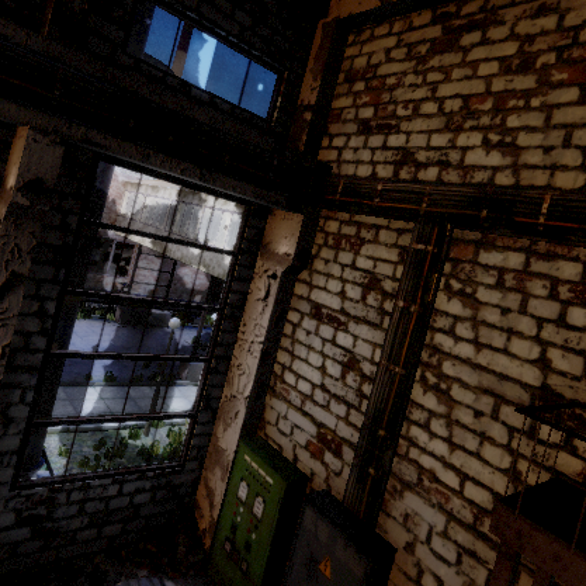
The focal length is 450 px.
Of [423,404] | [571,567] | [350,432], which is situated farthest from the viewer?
[350,432]

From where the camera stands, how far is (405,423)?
6.32m

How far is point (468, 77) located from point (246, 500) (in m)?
7.40

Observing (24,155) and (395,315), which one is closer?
(24,155)

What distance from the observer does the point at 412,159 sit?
669cm

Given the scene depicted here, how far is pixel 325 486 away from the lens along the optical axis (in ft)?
23.8

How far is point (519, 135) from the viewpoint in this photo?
5.52 m

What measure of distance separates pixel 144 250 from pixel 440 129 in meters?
23.7

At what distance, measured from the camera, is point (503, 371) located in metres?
5.41

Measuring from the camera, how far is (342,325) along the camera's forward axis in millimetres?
7371

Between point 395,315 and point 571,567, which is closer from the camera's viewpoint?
point 571,567

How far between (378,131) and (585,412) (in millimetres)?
4891

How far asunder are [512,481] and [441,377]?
1.34m

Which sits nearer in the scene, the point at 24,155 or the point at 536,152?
the point at 24,155

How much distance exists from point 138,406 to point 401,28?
13229 millimetres

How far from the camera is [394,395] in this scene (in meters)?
6.40

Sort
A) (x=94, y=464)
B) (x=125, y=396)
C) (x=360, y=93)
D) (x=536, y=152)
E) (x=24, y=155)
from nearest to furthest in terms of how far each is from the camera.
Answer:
(x=24, y=155) → (x=536, y=152) → (x=360, y=93) → (x=94, y=464) → (x=125, y=396)

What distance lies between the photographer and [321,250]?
7936mm

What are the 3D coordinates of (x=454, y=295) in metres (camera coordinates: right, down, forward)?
(2.13, 0.01, 5.97)

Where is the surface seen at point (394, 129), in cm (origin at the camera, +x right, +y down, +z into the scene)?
(163, -264, 701)

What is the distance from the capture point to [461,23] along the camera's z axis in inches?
248

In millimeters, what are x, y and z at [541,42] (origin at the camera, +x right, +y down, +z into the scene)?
(3152, -3174, 5413)

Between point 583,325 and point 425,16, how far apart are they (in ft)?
17.2
